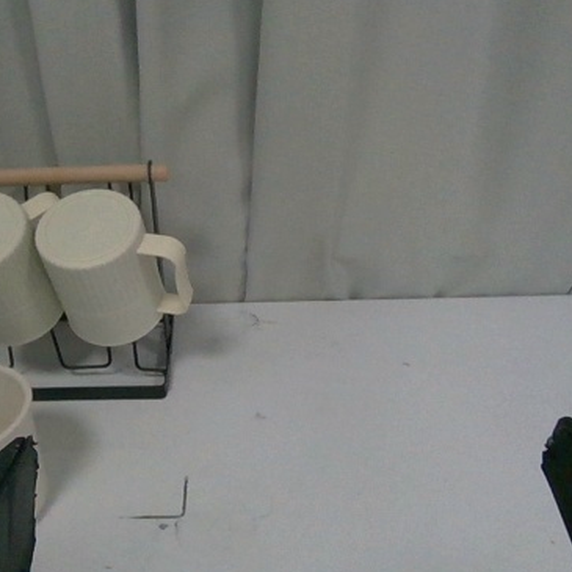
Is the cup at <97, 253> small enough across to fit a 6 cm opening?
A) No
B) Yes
A)
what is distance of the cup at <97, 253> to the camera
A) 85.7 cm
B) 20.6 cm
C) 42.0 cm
C)
